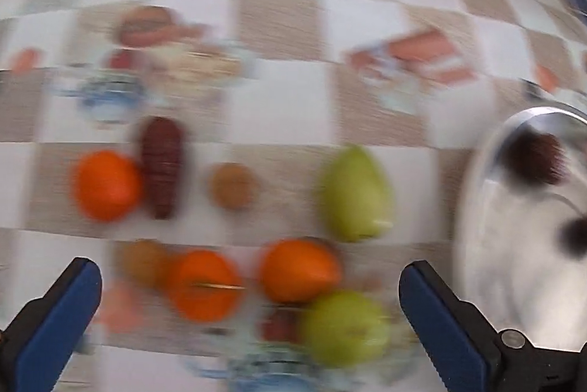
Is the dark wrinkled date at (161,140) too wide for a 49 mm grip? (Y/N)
N
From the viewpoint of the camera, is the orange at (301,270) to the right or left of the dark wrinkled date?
right
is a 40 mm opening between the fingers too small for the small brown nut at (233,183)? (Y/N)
N
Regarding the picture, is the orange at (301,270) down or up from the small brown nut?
down
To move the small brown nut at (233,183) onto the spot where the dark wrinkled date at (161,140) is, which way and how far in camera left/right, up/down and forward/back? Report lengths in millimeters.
left: 38 / up: 22 / back: 1
